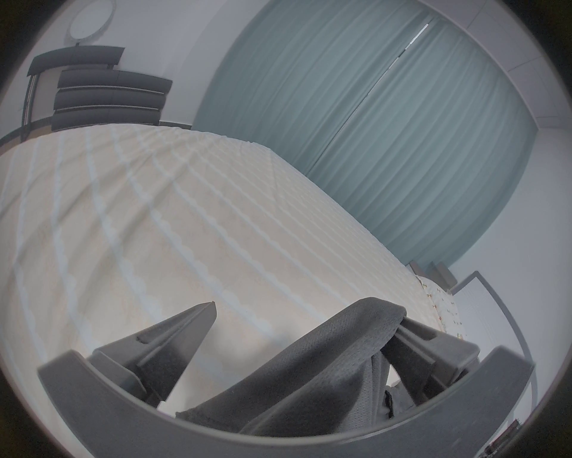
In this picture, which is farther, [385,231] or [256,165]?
[385,231]

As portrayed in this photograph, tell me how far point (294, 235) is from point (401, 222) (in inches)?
50.37

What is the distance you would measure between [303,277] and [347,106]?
4.596ft

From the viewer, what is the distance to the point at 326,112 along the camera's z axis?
109.1 centimetres

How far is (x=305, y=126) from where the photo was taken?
1.198m

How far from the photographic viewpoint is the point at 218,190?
0.333 meters

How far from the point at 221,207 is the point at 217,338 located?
234mm

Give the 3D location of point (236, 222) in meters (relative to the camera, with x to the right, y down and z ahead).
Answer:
(-0.095, -0.013, 0.294)

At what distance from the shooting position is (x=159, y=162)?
26.8 centimetres

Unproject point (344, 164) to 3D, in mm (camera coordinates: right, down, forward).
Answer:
(501, -547, 1198)

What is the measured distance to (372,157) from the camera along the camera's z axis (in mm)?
1093

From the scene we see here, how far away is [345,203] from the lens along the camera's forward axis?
1309 mm

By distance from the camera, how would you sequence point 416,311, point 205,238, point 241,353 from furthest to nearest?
1. point 416,311
2. point 205,238
3. point 241,353

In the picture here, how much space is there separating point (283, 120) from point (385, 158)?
3.100 ft

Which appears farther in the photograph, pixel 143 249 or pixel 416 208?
pixel 416 208

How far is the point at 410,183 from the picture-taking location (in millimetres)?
1039

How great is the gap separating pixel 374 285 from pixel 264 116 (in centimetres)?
160.5

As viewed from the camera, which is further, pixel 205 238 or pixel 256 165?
pixel 256 165

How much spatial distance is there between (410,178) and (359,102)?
29.84 inches

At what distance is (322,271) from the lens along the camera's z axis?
1.117 ft

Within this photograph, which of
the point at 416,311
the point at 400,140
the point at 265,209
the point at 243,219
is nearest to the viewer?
the point at 243,219

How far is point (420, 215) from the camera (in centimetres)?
108.3

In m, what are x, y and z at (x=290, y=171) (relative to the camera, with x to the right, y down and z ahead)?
(0.032, -0.350, 0.900)
